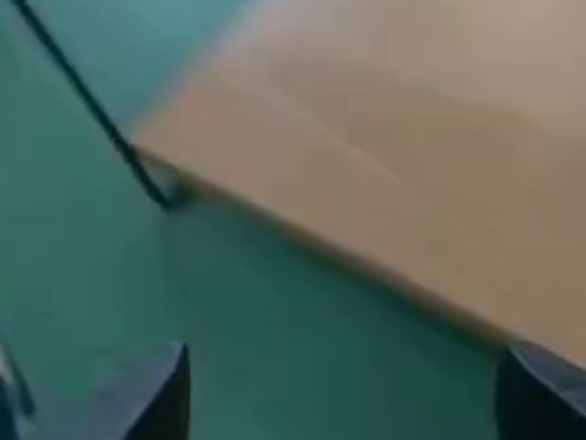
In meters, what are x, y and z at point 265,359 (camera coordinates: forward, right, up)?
(0.299, -0.010, -0.053)

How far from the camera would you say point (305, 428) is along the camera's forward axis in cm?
27.6

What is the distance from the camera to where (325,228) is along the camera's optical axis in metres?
0.268

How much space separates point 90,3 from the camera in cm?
49.6

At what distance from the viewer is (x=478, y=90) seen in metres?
0.289

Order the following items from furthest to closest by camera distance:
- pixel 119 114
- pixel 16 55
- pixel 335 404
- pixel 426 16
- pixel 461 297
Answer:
pixel 16 55
pixel 119 114
pixel 426 16
pixel 335 404
pixel 461 297

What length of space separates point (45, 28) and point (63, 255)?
0.189m

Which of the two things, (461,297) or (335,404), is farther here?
(335,404)

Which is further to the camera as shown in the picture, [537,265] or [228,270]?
[228,270]

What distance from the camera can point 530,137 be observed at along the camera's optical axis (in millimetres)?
267

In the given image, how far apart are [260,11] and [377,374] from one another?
173 millimetres

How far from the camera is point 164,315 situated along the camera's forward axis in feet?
1.076

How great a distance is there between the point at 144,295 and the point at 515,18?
18.6 cm

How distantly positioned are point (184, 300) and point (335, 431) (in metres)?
0.092

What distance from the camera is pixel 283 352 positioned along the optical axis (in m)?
0.299

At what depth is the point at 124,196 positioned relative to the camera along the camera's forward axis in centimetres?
38.1

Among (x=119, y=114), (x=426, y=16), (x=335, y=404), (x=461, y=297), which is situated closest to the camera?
(x=461, y=297)

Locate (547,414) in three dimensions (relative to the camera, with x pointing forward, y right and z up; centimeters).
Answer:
(9.0, 2.9, -2.2)

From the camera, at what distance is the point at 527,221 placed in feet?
0.806

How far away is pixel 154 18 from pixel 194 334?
0.736 feet

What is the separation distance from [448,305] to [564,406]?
152 mm

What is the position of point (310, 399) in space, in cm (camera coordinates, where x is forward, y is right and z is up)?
(28.3, 0.6, -6.4)

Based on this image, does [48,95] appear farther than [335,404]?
Yes
